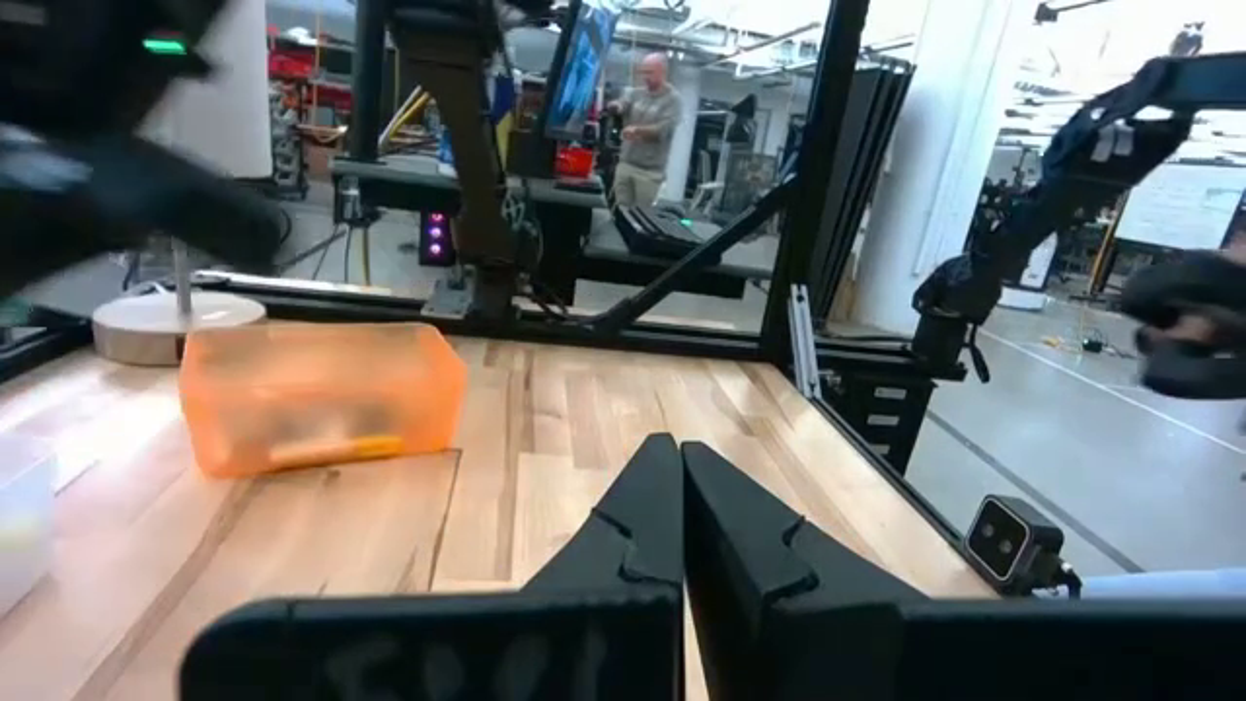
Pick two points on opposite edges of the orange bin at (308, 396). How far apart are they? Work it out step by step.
Actual size: about 9.7 cm
Edges: (317, 325), (331, 462)
Size in the image = sqrt((331 - 317)^2 + (462 - 325)^2) = 138 px
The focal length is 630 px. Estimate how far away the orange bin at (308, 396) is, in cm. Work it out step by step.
Distance = focal length * actual size / size in the image = 630 * 9.7 / 138 = 44.3 cm
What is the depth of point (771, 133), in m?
3.820
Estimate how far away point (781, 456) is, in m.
0.551
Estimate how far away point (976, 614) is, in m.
0.036
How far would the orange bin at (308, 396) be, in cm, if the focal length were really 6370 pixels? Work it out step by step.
Distance = focal length * actual size / size in the image = 6370 * 9.7 / 138 = 447.7 cm
